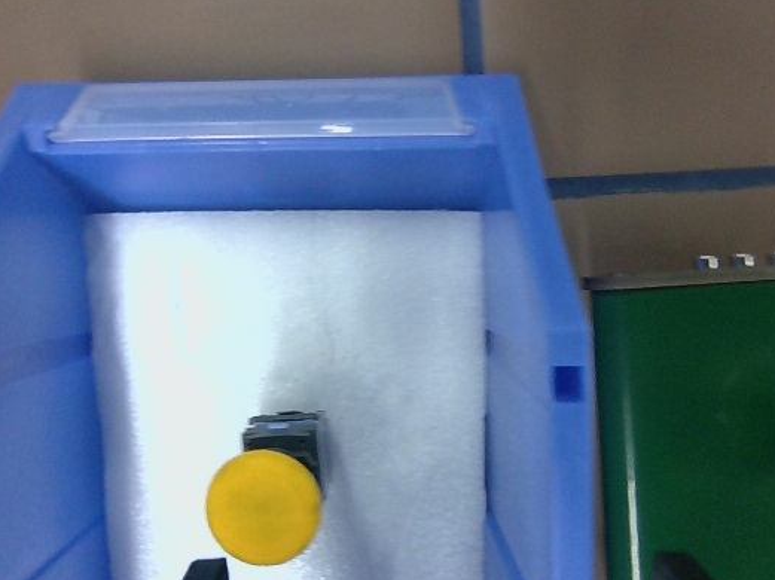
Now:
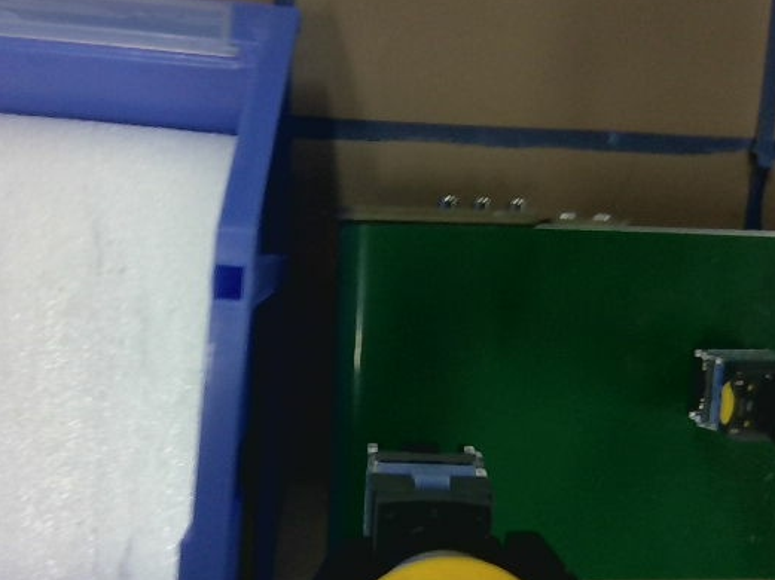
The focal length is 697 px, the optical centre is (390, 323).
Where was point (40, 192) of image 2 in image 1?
[262, 284]
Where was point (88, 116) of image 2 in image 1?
[306, 203]
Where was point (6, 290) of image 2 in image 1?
[231, 387]
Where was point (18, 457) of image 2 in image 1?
hidden
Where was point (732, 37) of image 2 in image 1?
out of view
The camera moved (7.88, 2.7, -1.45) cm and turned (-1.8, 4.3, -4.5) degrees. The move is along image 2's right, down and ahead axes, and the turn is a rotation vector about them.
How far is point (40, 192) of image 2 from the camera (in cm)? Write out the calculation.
In image 1: (262, 284)
Lens distortion: small
Without the rotation = (262, 284) rotated by (1.8, -4.3, 4.5) degrees = (211, 249)
Parallax in x = 211 - 40 = 171 px
Pixels from centre = 211 - 390 = -179 px
Depth = (focal length * move right - pixels from centre * move ahead) / parallax = (697 * 7.88 - (-179) * (-1.45)) / 171 = (5492.36 - 259.55) / 171 = 5232.81 / 171 = 30.6 cm
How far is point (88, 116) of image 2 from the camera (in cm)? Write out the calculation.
In image 1: (306, 203)
Lens distortion: small
Without the rotation = (306, 203) rotated by (1.8, -4.3, 4.5) degrees = (262, 170)
Parallax in x = 262 - 88 = 174 px
Pixels from centre = 262 - 390 = -128 px
Depth = (focal length * move right - pixels from centre * move ahead) / parallax = (697 * 7.88 - (-128) * (-1.45)) / 174 = (5492.36 - 185.6) / 174 = 5306.76 / 174 = 30.5 cm
